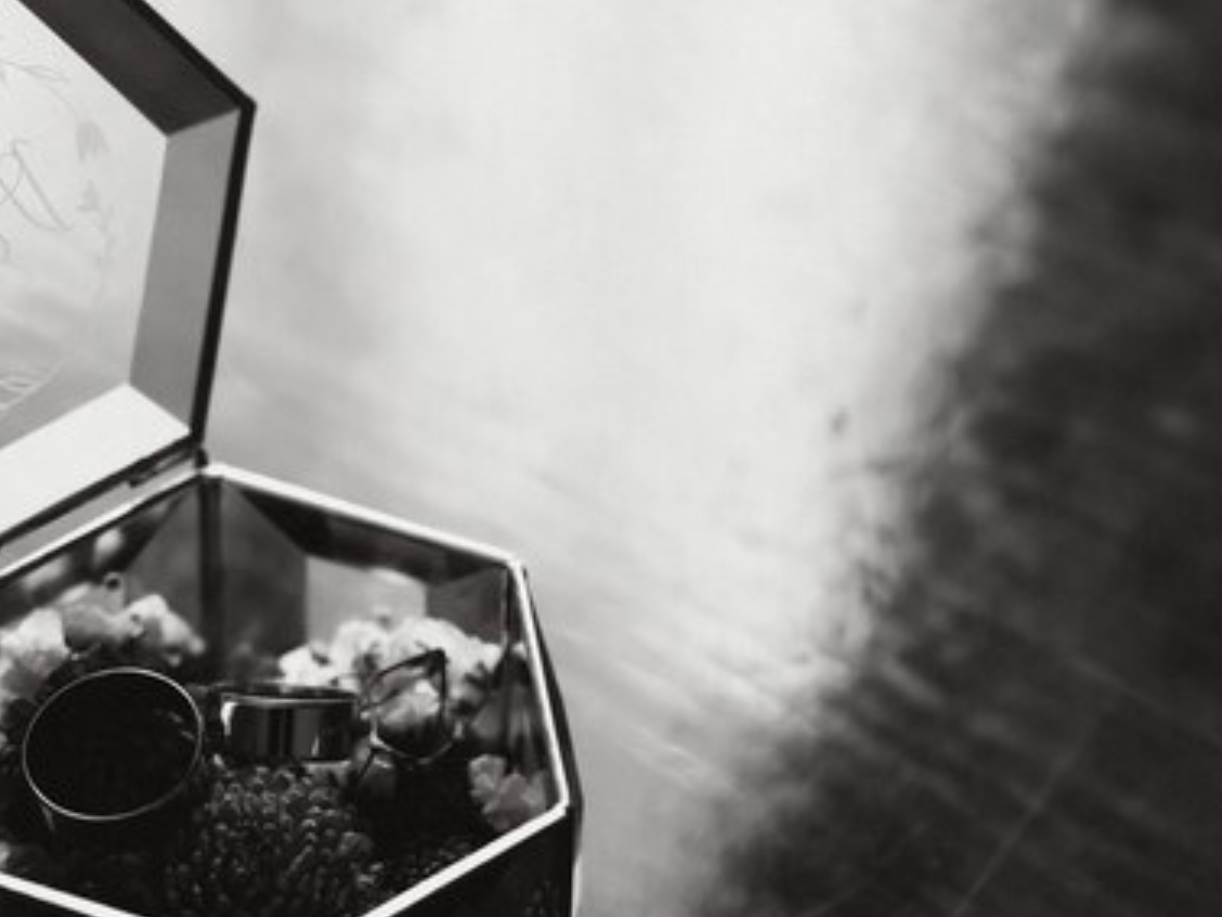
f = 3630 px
Input: the depth at the wedding ring near (284, 723), in mm?
Output: 436 mm
